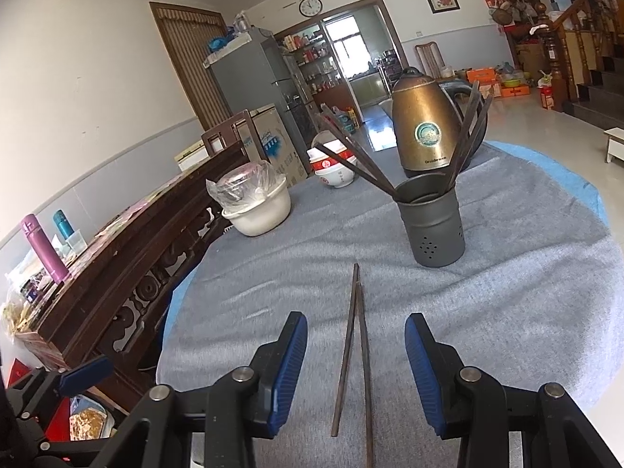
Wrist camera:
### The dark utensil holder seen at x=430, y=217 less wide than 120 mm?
Yes.

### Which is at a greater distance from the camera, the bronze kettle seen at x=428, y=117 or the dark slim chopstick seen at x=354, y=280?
The bronze kettle.

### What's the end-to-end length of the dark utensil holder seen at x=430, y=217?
125 mm.

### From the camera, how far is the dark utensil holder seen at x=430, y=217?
326 mm.

